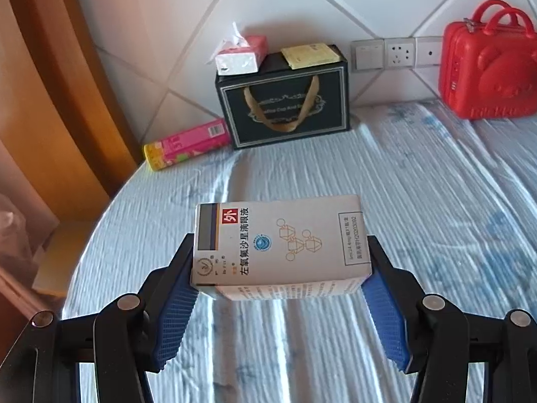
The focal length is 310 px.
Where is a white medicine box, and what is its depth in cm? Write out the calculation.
Location: (279, 244)
Edge pixels: (193, 253), (366, 242)
Size in the image = √((366 − 193)² + (253 − 242)²) = 173 px
Real size ≈ 5.8 cm
Distance = focal length × real size / size in the image = 310 × 5.8 / 173 = 10.4 cm
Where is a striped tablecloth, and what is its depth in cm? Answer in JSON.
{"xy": [415, 178], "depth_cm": 57.8}
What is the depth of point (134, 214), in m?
0.60
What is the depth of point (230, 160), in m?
0.70
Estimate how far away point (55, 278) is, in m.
0.71
